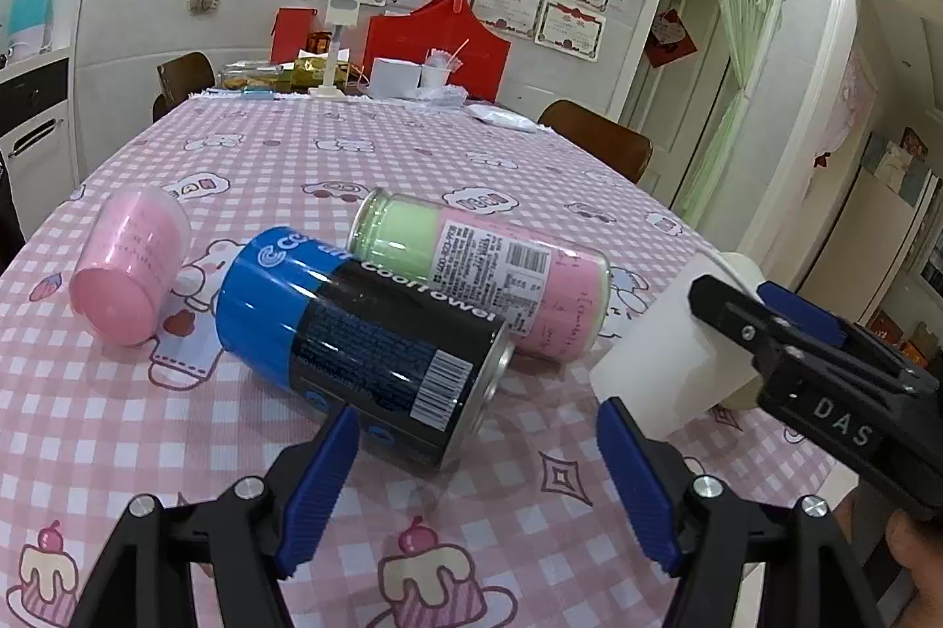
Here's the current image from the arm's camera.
[request] The white paper cup @ (674, 367) doesn't move. Which direction in the frame, up or down, does the pink cup @ (136, 249) have to travel to reach it?
[reply] down
[request] Given that the pink cup @ (136, 249) won't move, must the white paper cup @ (674, 367) go left or right to reach it?
[reply] left
[request] Does the pink cup @ (136, 249) appear to the left or to the right of the blue-and-black CoolTowel can @ (328, 326) in the frame?
[reply] left
